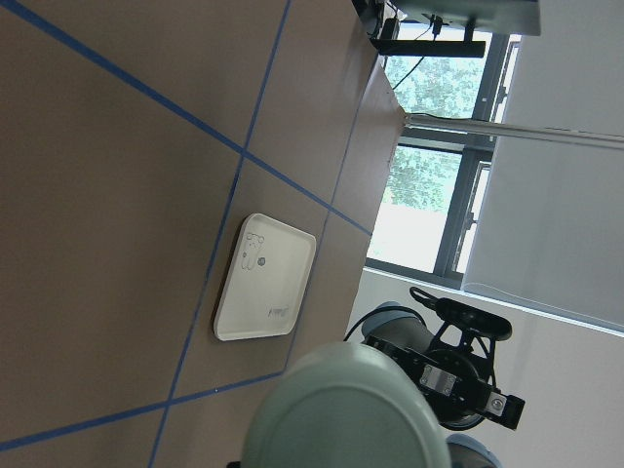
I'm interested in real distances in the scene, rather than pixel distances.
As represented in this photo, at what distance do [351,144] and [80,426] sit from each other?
2.644 feet

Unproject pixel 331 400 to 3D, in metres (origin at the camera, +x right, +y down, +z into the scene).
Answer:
(0.006, 0.049, 0.136)

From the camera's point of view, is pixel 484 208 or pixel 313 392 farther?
pixel 484 208

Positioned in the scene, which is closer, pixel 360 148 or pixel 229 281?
pixel 229 281

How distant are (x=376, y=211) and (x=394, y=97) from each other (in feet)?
1.108

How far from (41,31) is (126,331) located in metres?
0.345

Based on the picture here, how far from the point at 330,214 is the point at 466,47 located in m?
0.541

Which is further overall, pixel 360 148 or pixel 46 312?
pixel 360 148

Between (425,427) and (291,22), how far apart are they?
73.1 centimetres

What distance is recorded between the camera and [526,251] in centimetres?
228.7

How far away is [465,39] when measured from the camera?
112.8cm

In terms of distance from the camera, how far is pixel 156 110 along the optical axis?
0.530 metres

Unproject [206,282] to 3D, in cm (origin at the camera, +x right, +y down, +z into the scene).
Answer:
(-16.2, 7.1, 69.4)

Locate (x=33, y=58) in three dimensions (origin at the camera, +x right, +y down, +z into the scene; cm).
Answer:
(-24.3, -15.6, 39.4)

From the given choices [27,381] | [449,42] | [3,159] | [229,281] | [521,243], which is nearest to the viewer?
[3,159]

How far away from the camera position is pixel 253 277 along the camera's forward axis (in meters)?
0.818

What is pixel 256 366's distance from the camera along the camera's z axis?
910 millimetres

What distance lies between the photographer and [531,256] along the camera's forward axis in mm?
2273

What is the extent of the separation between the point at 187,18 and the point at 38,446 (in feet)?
1.682

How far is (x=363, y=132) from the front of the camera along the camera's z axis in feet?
3.741

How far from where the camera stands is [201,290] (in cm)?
68.6

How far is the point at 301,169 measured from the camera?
890 mm

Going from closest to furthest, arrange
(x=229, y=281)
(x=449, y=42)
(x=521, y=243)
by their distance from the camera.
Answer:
(x=229, y=281), (x=449, y=42), (x=521, y=243)
